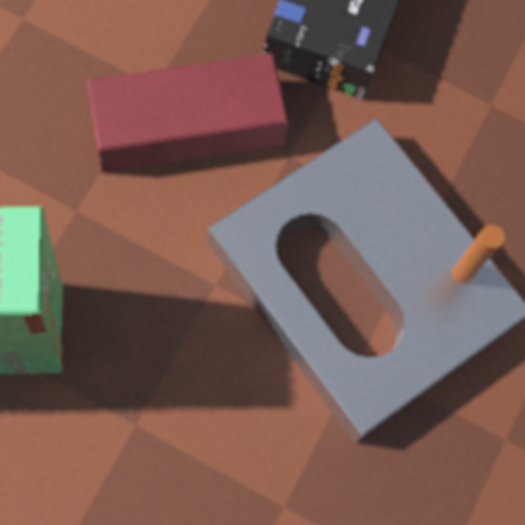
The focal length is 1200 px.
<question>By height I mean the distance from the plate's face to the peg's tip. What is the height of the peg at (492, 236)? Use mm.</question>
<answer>34</answer>
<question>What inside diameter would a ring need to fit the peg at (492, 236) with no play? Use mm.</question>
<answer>7</answer>
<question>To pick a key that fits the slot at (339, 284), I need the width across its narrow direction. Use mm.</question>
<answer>22</answer>
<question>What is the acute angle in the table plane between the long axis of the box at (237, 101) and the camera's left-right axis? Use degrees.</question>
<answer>11</answer>
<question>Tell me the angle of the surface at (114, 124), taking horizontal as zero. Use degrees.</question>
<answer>0</answer>
